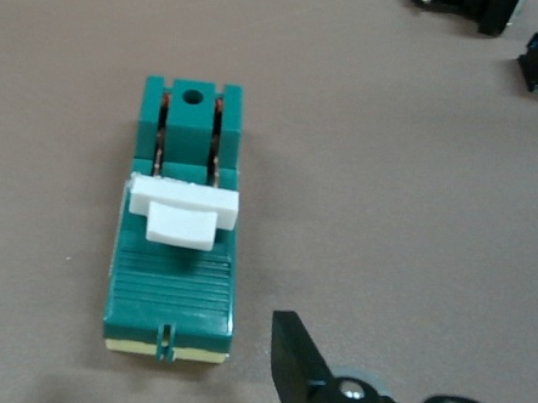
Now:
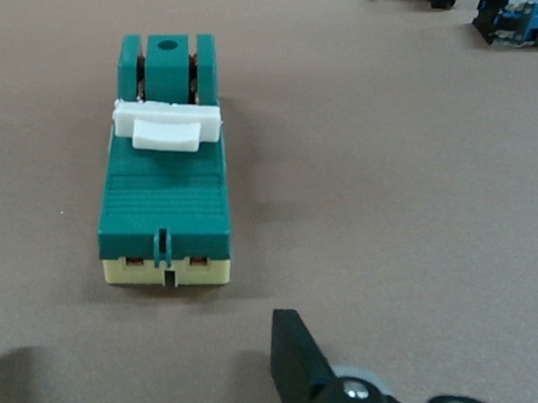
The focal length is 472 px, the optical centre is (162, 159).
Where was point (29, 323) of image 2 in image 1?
[31, 383]
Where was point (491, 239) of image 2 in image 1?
[486, 341]
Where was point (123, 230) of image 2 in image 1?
[128, 320]
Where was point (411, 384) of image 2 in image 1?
out of view
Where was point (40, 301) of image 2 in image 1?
[42, 360]
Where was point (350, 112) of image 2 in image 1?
[371, 164]
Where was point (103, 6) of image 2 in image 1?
out of view
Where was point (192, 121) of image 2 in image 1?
[209, 210]
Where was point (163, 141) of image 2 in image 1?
[177, 233]
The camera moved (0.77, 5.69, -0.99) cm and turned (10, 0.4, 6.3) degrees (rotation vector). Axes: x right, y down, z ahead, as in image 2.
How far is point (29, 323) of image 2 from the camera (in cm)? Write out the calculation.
Match in image 1: (31, 383)
Lens distortion: small
Corrected for the turn = (31, 383) rotated by (-10, -0.4, -6.3) degrees = (46, 510)
Disparity in y = 510 - 323 = 187 px
Pixels from centre = 510 - 159 = 351 px
Depth = (focal length * move down - pixels from centre * move ahead) / disparity = (472 * 5.69 - 351 * (-0.99)) / 187 = (2685.68 - (-347.49)) / 187 = 3033.17 / 187 = 16.2 cm
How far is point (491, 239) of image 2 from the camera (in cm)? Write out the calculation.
Match in image 1: (486, 341)
Lens distortion: small
Corrected for the turn = (486, 341) rotated by (-10, -0.4, -6.3) degrees = (531, 401)
Disparity in y = 401 - 239 = 162 px
Pixels from centre = 401 - 159 = 242 px
Depth = (focal length * move down - pixels from centre * move ahead) / disparity = (472 * 5.69 - 242 * (-0.99)) / 162 = (2685.68 - (-239.58)) / 162 = 2925.26 / 162 = 18.1 cm
